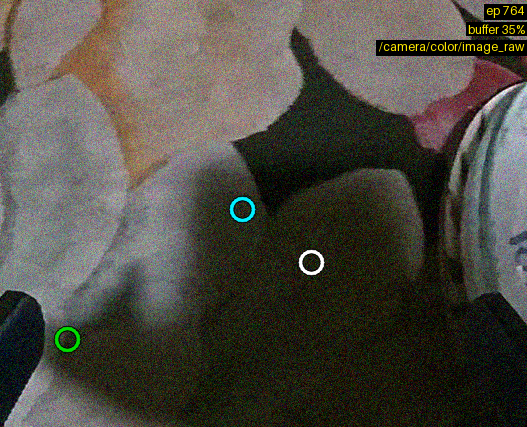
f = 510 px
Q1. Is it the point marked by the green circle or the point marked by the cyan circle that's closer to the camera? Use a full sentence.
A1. Measured from the camera, the closer of the point marked by the green circle and the point marked by the cyan circle is the point marked by the green circle.

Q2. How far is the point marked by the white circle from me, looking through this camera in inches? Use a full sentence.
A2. From the lens, the point marked by the white circle is about 8.3 inches away.

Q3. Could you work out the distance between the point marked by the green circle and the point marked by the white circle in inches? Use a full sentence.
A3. Measured point to point, the point marked by the green circle and the point marked by the white circle are 4.1 inches apart.

